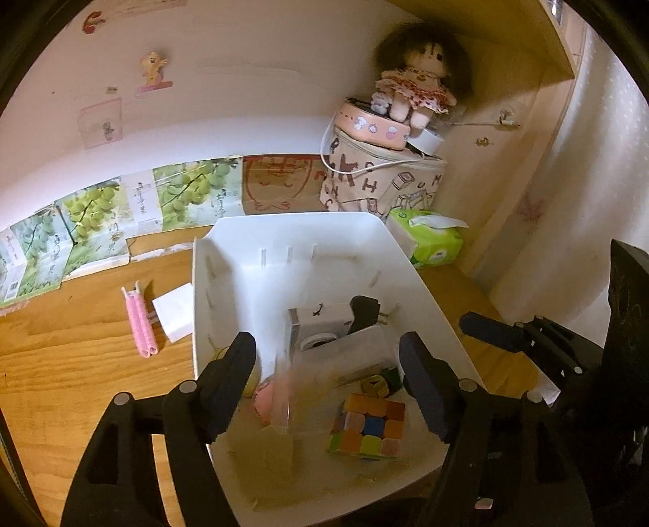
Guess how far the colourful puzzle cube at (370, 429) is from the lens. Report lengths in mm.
178 millimetres
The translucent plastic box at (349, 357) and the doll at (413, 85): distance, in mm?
394 millimetres
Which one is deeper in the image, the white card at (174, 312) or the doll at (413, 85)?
The doll
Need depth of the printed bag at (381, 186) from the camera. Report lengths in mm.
370 millimetres
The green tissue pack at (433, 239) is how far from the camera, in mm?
383 millimetres
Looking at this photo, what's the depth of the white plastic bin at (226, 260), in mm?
317 millimetres
